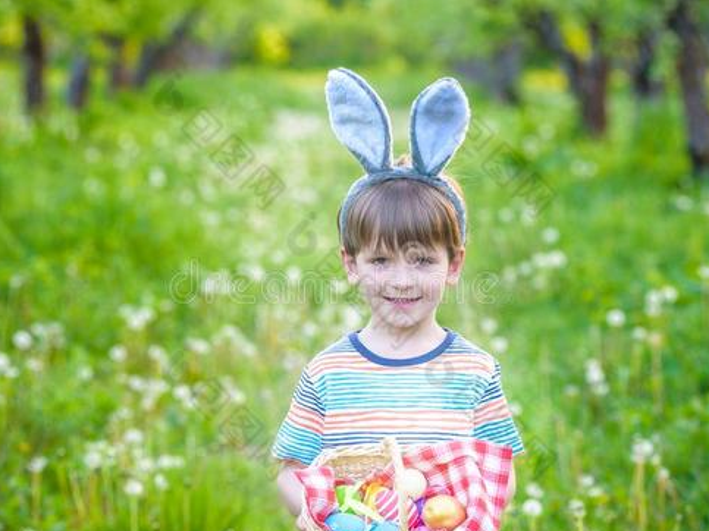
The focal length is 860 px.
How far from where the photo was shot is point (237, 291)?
657 cm

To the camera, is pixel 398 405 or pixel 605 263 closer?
pixel 398 405

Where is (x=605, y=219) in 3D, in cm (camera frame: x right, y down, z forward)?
(218, -40, 748)

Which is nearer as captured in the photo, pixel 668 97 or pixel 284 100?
pixel 668 97

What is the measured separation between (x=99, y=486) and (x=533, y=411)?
2.26 metres

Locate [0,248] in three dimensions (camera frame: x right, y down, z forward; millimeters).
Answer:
(-2692, -128, 6532)

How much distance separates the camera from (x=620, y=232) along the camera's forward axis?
24.2ft

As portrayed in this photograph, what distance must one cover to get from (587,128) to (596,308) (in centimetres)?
665

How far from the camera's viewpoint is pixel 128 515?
3.56 meters

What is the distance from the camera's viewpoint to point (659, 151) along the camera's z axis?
9664 millimetres

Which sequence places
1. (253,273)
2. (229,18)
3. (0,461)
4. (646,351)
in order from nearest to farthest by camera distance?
1. (0,461)
2. (646,351)
3. (253,273)
4. (229,18)

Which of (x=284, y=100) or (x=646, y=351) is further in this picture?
(x=284, y=100)

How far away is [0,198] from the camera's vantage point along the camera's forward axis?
24.2ft

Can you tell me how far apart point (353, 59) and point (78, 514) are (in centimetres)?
4574

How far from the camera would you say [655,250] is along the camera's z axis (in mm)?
6816

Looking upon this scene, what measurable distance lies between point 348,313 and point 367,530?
3644 mm

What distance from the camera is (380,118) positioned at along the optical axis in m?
2.26

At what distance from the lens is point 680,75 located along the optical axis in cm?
862

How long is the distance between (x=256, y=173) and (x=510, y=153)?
10.4ft

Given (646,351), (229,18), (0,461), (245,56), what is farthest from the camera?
(245,56)

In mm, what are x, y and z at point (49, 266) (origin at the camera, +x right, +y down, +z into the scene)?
(-2232, 5, 6276)

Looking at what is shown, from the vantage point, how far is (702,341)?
5.27 m

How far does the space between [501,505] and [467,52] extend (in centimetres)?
1470
